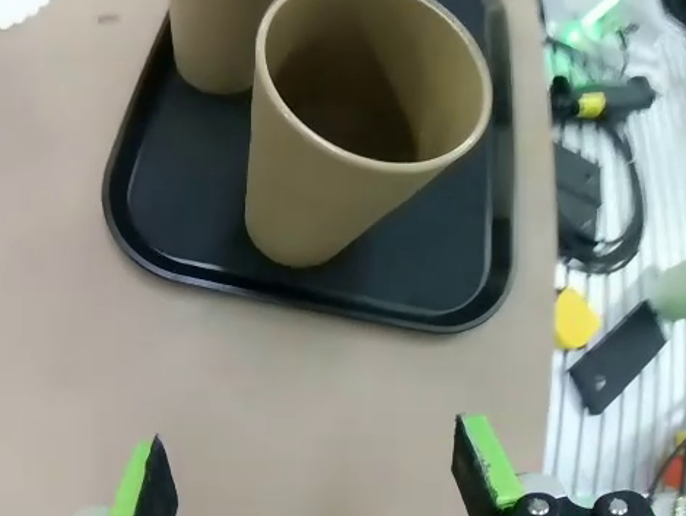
sensor-to-spot at pixel (491, 127) distance: 38.2 cm.
Distance (the spot at pixel (475, 281), the spot at pixel (666, 192)): 48.1 cm.
the spot at pixel (273, 300) depth value: 29.6 cm.
farther from viewpoint the spot at pixel (475, 281) vs the spot at pixel (644, 358): The spot at pixel (644, 358).
further back: the spot at pixel (660, 350) or the spot at pixel (364, 127): The spot at pixel (660, 350).
distance between the spot at pixel (273, 300) and the spot at pixel (644, 358): 45.3 cm.
the spot at pixel (666, 192) depth (from camera): 63.7 cm.
